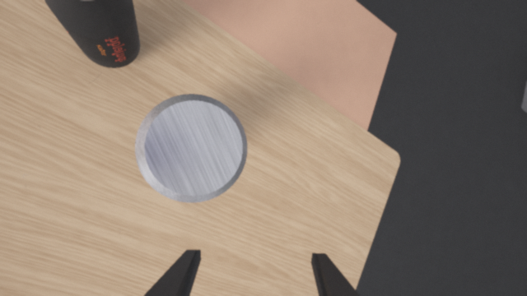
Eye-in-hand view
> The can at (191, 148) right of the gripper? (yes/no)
no
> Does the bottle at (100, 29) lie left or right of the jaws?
left
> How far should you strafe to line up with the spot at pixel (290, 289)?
3.4 cm right
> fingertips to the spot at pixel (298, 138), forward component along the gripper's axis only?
~20.3 cm
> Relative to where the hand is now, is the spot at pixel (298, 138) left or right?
right
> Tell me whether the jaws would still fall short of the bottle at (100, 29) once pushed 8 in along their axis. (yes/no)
no
